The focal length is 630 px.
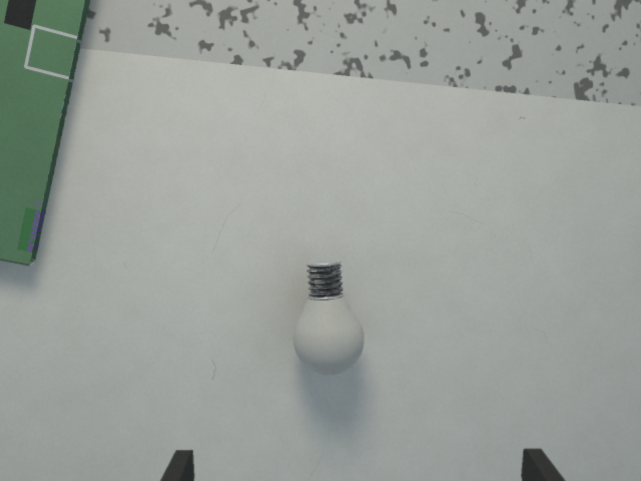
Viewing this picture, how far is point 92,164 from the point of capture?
0.29 meters

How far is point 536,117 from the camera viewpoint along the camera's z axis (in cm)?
32.2

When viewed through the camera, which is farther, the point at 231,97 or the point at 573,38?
the point at 573,38

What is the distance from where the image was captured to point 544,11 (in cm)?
31.8

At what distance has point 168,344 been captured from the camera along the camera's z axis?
0.30 m

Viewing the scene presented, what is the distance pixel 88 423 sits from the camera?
11.72 inches

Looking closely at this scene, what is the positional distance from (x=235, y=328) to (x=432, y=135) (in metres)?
0.14

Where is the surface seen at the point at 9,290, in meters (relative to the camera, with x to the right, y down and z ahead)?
(-0.141, 0.022, 0.286)

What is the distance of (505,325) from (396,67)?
0.14 m

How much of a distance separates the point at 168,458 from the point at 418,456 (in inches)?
5.01

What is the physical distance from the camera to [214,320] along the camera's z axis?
0.30 metres

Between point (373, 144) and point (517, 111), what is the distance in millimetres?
78

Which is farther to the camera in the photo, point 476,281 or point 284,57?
point 476,281

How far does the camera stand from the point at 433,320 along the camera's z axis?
0.32 meters

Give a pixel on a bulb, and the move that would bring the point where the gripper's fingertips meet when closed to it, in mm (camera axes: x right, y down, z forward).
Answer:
(328,323), offset (-7, -22, 115)

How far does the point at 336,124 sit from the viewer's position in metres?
0.30

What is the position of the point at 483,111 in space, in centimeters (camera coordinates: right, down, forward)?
(8.2, -6.5, 31.7)
